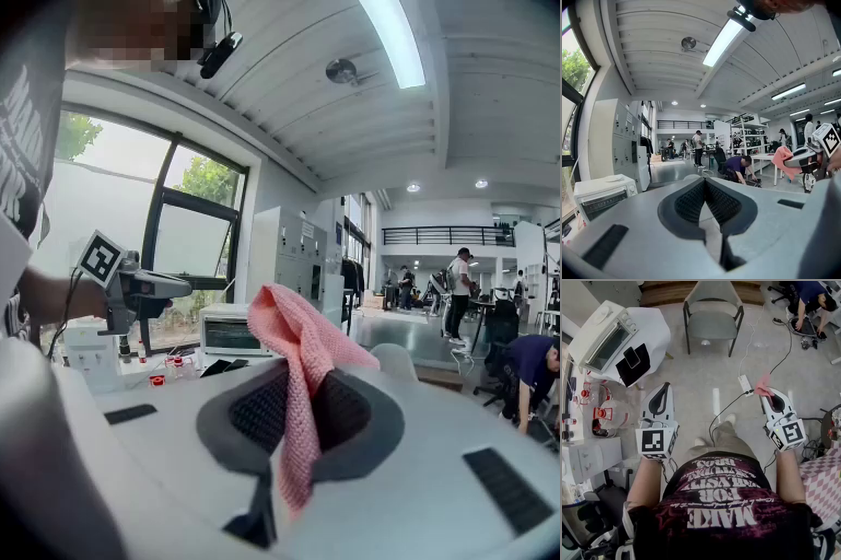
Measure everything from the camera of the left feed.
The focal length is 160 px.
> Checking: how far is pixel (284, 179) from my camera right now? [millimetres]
2050 millimetres
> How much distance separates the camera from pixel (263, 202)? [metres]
1.851 metres
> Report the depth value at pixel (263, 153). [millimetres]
1721 millimetres
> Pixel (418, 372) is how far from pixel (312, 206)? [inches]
109.6 inches
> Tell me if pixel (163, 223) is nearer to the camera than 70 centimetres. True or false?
false
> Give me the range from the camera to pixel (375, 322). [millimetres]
3347 millimetres
